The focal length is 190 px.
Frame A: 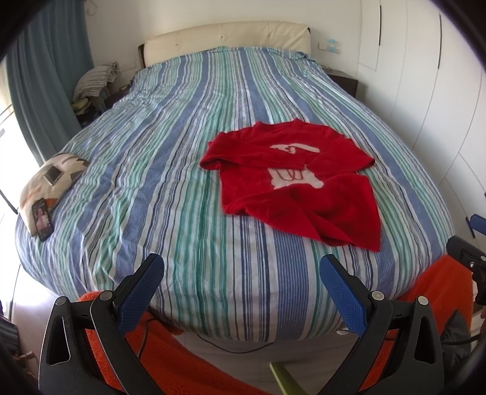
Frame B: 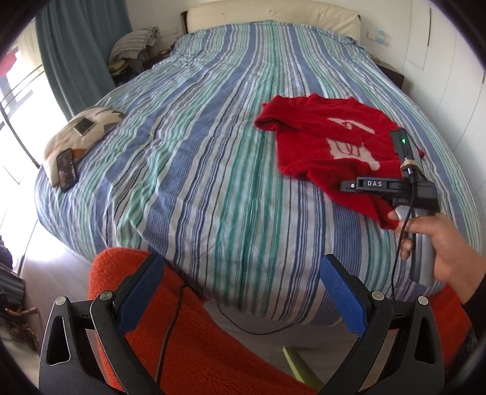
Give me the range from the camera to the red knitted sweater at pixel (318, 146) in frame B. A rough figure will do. Its depth is about 36 centimeters.
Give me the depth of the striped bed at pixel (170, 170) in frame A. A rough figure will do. It's 48 centimeters away.
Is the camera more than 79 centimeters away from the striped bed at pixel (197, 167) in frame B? nope
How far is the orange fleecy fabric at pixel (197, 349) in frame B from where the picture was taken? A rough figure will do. Estimated at 15 centimeters.
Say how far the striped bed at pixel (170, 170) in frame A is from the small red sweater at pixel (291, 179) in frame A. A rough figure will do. They're about 31 centimeters apart.
